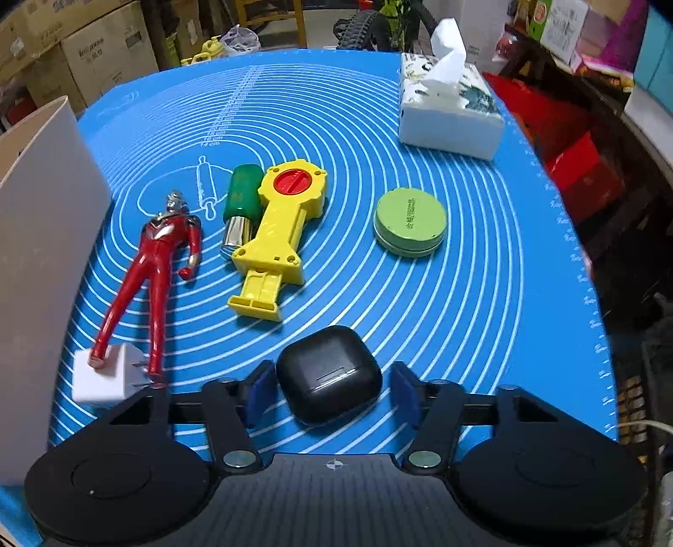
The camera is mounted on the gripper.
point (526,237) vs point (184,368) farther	Point (526,237).
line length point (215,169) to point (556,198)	0.314 meters.
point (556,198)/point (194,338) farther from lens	Point (556,198).
